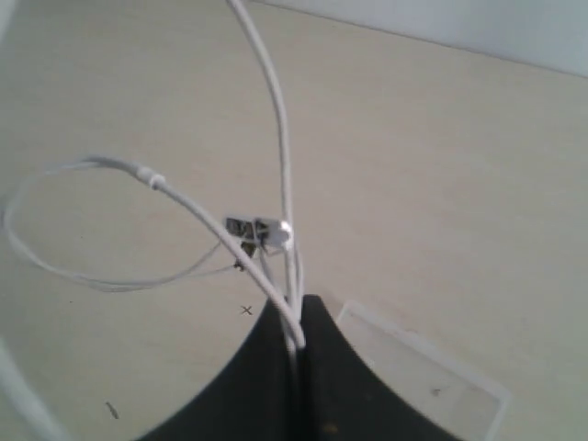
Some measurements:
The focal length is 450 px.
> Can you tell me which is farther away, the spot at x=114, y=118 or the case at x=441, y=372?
spot at x=114, y=118
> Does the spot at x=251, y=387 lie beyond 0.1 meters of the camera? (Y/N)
N
